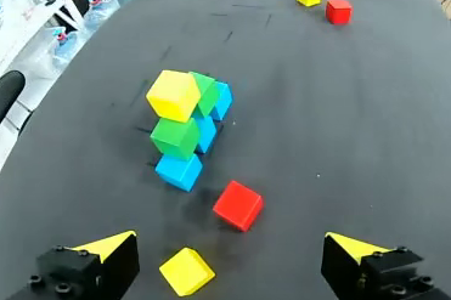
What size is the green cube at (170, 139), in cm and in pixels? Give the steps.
Physical span ≈ 4.2 cm
Opposite edges: (151, 139), (198, 139)
Span in the image = 198 − 151 = 47 px
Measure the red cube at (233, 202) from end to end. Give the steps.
Physical span ≈ 3.3 cm
Opposite edges: (222, 195), (256, 216)
Span in the image = √((256 − 222)² + (216 − 195)²) = 40 px
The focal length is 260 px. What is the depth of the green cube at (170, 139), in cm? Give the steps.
Distance = focal length × physical span ÷ span in the image = 260 × 4.2 ÷ 47 = 23.2 cm
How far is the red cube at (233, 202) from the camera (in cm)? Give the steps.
Distance = focal length × physical span ÷ span in the image = 260 × 3.3 ÷ 40 = 21.4 cm
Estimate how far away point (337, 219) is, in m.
0.211
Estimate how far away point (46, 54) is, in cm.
113.9
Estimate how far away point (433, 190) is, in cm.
20.2
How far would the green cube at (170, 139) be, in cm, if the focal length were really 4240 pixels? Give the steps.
Distance = focal length × physical span ÷ span in the image = 4240 × 4.2 ÷ 47 = 378.9 cm
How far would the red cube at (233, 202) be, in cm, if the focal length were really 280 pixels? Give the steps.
Distance = focal length × physical span ÷ span in the image = 280 × 3.3 ÷ 40 = 23.1 cm
